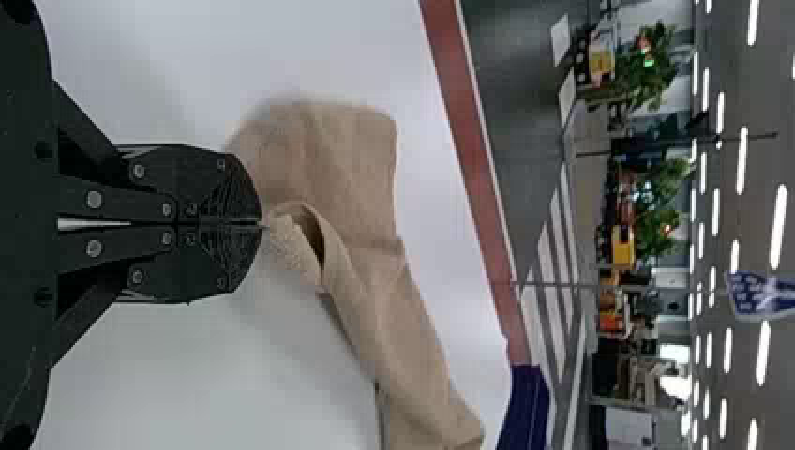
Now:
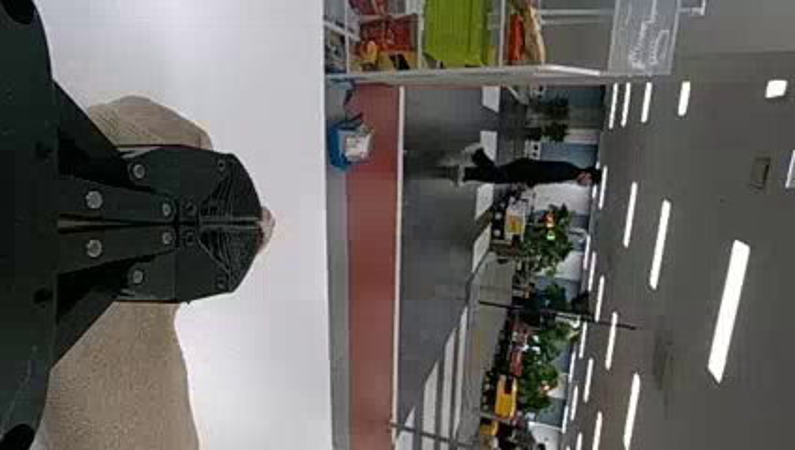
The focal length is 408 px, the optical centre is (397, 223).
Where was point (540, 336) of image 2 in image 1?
[651, 180]
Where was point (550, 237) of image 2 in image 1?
[647, 63]
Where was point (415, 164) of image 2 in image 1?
[474, 11]
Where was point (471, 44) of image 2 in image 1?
out of view
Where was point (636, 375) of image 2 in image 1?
[782, 187]
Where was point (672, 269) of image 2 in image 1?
out of view
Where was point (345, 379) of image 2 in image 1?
hidden
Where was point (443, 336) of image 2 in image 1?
[546, 197]
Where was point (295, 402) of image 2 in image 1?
[425, 166]
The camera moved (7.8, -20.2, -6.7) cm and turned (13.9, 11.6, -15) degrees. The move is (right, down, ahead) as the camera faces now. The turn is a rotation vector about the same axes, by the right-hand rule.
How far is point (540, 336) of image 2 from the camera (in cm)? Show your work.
Match in image 1: (651, 180)
Lens distortion: small
With the camera's turn undone = (651, 180) rotated by (-13.9, -11.6, 15) degrees = (542, 330)
Disparity in y = 330 - 336 = -6 px, too small to triangulate
Estimated depth ≈ 1128.8 cm
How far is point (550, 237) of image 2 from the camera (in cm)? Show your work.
Match in image 1: (647, 63)
Lens distortion: small
With the camera's turn undone = (647, 63) rotated by (-13.9, -11.6, 15) degrees = (553, 228)
Disparity in y = 228 - 237 = -9 px, too small to triangulate
Estimated depth ≈ 908.8 cm
